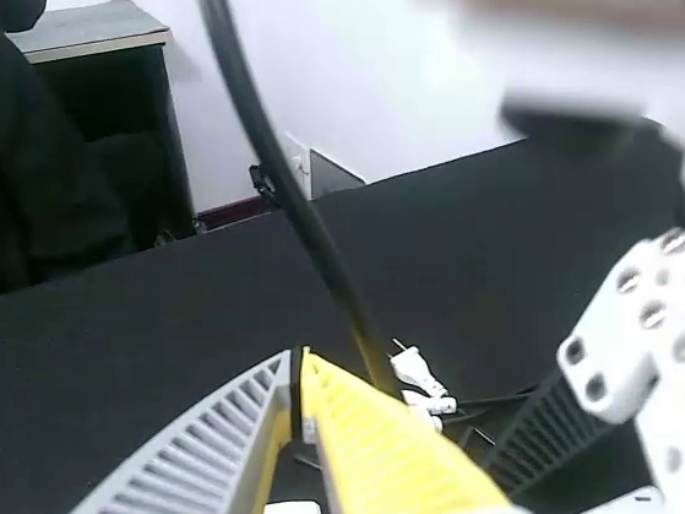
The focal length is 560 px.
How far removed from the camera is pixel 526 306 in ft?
1.329

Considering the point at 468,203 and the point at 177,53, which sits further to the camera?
the point at 177,53

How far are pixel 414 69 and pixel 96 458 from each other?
98.7cm

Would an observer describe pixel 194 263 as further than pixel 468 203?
No

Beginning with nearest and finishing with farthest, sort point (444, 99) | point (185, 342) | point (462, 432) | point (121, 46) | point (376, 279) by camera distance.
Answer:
1. point (462, 432)
2. point (185, 342)
3. point (376, 279)
4. point (444, 99)
5. point (121, 46)

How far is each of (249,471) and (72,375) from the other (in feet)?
1.061

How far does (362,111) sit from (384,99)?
10.2 cm

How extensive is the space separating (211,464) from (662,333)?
77mm

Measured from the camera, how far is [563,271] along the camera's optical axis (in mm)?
435

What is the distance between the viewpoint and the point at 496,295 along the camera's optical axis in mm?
415

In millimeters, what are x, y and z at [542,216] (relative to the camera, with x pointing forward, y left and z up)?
(501, -177, 36)

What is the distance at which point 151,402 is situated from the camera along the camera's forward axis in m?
0.345

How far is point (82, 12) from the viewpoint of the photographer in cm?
148.5

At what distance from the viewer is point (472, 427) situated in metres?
0.321

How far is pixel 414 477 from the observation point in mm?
86

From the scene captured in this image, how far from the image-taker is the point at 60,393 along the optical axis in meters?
0.354

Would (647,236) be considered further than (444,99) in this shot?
No

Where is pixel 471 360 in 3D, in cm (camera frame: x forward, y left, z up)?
(36.3, -8.3, -6.7)

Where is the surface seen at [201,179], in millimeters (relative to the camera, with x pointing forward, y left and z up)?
(1854, 471, 258)

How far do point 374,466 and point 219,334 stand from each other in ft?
1.043

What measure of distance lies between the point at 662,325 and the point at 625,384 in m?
0.012

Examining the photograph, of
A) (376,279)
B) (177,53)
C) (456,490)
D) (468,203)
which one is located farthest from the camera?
(177,53)

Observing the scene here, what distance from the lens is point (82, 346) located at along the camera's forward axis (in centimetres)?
38.8
